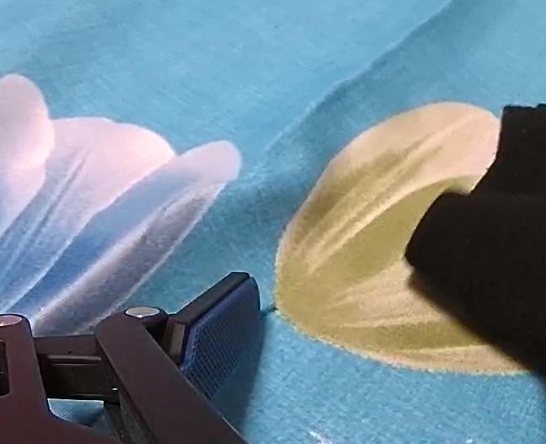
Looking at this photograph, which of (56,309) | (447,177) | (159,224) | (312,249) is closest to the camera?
(56,309)

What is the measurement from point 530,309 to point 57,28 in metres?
0.21

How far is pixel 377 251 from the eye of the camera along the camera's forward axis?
196 millimetres

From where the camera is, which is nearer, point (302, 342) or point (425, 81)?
point (302, 342)

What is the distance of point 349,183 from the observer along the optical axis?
214mm

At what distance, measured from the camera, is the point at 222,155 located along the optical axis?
0.700 feet

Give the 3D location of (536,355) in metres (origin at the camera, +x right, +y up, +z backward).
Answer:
(0.071, -0.039, -0.161)

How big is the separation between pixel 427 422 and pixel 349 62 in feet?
0.51

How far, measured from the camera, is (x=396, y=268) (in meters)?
0.19

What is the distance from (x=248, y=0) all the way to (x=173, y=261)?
0.17 m

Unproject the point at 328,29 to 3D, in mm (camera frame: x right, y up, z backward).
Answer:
(24, 86, -273)

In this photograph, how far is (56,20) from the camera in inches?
9.83

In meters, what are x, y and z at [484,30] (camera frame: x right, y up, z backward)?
(0.101, 0.092, -0.281)

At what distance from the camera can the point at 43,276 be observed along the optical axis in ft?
0.54

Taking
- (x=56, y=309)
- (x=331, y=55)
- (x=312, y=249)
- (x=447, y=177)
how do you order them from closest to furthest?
(x=56, y=309), (x=312, y=249), (x=447, y=177), (x=331, y=55)

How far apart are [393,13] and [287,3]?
5.1cm

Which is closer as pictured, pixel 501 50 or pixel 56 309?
pixel 56 309

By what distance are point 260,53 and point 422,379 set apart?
0.16 meters

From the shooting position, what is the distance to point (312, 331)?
17.2cm

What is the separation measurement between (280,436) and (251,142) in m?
0.11

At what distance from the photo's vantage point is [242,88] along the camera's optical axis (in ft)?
0.80

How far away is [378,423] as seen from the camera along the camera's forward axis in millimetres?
151

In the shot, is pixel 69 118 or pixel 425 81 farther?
pixel 425 81
